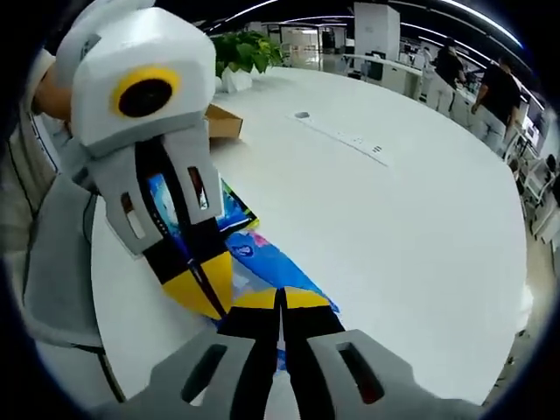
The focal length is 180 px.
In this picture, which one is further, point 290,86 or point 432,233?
point 290,86

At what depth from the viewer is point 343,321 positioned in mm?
150

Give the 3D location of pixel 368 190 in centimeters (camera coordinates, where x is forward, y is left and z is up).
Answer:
(25.1, -13.0, 2.5)

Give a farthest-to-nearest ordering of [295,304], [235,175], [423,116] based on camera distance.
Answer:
[423,116], [235,175], [295,304]

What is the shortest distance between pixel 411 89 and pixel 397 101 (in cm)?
259.8

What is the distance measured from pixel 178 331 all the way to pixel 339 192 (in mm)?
278

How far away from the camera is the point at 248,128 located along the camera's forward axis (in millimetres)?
408

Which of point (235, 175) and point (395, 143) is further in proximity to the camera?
point (395, 143)

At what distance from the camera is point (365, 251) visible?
0.195 meters

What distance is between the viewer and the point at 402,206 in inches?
8.95

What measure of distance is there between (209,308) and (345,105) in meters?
0.568

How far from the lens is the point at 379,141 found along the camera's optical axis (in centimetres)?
33.2

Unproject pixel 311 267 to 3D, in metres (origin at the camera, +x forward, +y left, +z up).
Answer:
(0.191, -0.034, -0.066)

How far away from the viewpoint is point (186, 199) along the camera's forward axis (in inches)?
3.80

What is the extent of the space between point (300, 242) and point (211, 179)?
0.138 meters

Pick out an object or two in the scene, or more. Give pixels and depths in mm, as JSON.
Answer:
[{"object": "power strip", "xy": [345, 138], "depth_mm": 343}, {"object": "big white counter", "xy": [412, 218], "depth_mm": 212}, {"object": "green plant", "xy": [248, 50], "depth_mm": 475}, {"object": "cardboard box", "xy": [223, 121], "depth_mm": 304}]

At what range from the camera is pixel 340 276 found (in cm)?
18.0

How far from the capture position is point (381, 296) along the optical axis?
0.159 m
